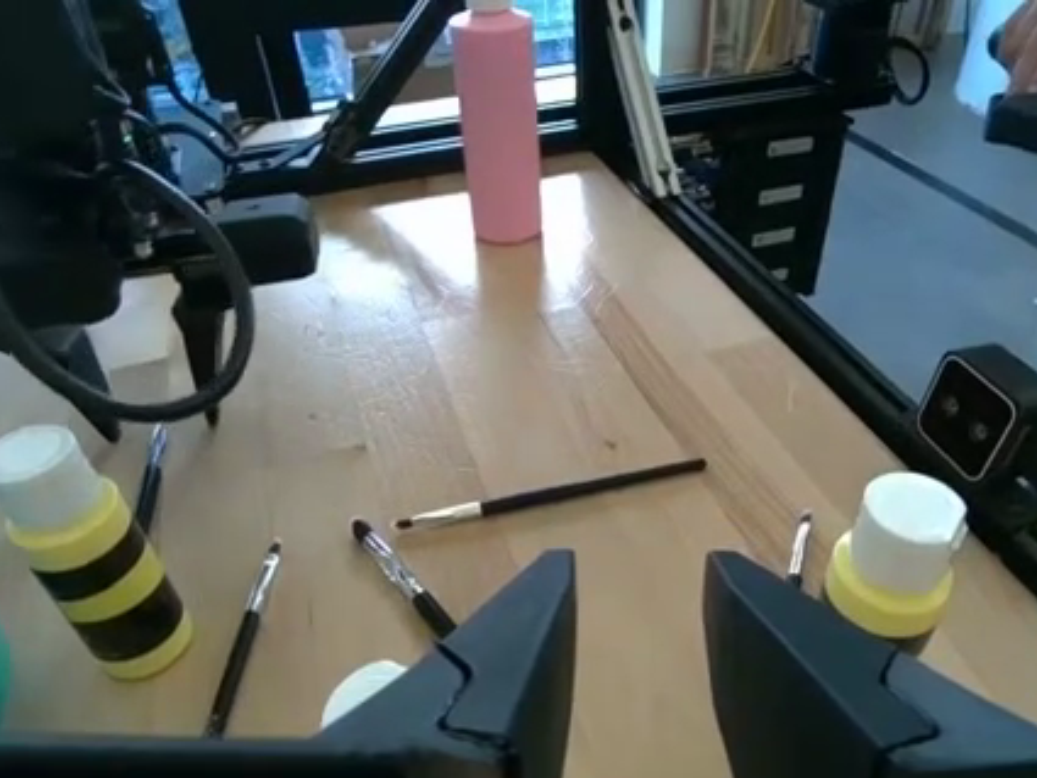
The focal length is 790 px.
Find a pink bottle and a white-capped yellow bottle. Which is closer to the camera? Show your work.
Pink bottle: at (484, 118), depth ≈ 48.4 cm
White-capped yellow bottle: at (86, 547), depth ≈ 24.8 cm
Comparison: 24.8 < 48.4
Closer to the camera: white-capped yellow bottle
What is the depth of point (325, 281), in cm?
50.6
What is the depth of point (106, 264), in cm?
28.2
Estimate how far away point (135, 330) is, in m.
0.467
